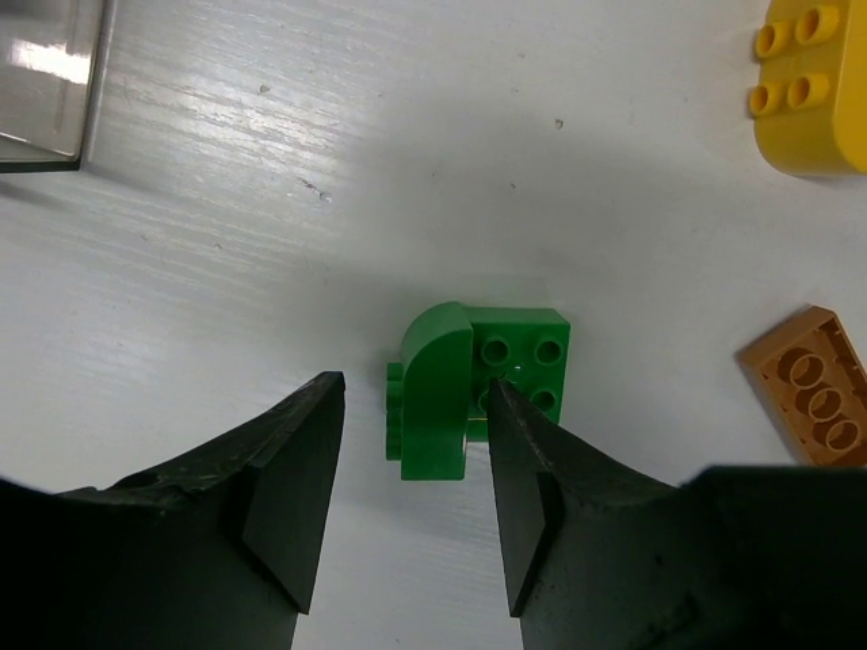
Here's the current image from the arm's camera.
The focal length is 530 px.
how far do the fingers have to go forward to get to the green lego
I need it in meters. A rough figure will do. 0.01 meters
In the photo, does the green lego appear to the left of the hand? no
